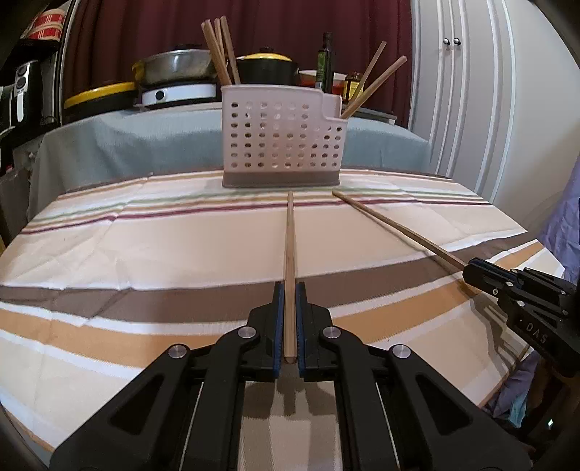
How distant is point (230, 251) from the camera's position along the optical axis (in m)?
0.188

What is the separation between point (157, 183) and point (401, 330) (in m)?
0.389

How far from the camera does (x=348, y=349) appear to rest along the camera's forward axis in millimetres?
67

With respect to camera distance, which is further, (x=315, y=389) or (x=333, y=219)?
(x=333, y=219)

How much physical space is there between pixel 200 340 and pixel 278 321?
2.40 inches

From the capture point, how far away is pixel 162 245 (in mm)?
186

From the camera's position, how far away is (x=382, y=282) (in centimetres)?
16.4

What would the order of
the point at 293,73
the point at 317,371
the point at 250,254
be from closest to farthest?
1. the point at 317,371
2. the point at 250,254
3. the point at 293,73

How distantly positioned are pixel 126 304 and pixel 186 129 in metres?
0.466

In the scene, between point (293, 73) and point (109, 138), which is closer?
point (109, 138)

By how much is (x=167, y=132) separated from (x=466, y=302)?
24.32 inches

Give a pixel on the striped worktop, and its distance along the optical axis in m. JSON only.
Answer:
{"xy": [145, 254], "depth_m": 0.172}

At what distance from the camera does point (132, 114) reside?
0.463m

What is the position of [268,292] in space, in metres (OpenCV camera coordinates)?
(-0.015, 0.041, 0.151)

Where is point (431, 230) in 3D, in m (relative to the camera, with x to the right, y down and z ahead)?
(0.179, -0.005, 0.244)

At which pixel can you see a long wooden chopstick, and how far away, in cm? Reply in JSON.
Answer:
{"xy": [290, 246], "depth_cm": 17.7}

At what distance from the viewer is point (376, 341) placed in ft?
0.393

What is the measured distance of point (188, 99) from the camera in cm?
51.2

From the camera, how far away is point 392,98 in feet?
2.770

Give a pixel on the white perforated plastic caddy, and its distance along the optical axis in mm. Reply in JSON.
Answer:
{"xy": [282, 145], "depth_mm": 293}
